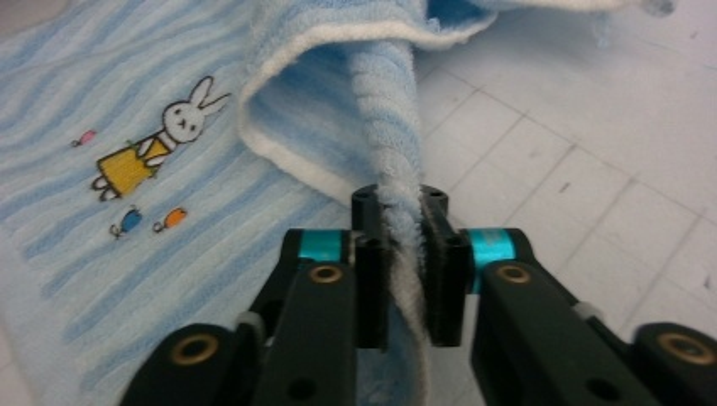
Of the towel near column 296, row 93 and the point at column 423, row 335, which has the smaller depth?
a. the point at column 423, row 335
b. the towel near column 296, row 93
a

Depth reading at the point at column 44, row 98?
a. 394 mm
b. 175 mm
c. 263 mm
b

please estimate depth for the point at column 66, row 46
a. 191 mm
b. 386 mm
a

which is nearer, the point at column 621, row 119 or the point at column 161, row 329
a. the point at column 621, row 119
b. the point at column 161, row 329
b

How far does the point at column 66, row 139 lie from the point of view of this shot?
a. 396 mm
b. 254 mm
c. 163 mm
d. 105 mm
c

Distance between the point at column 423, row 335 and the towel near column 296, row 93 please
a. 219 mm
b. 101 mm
b

